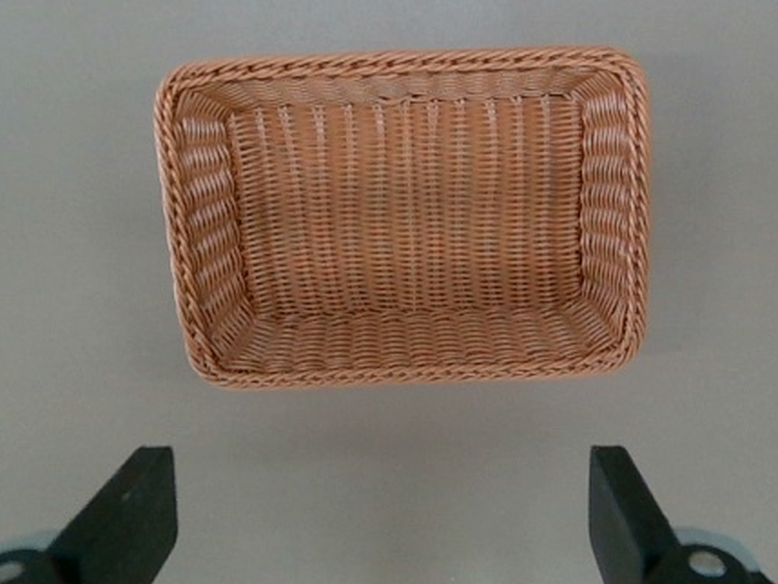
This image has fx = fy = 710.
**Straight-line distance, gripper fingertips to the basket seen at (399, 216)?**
The basket seen at (399, 216) is 16in away.

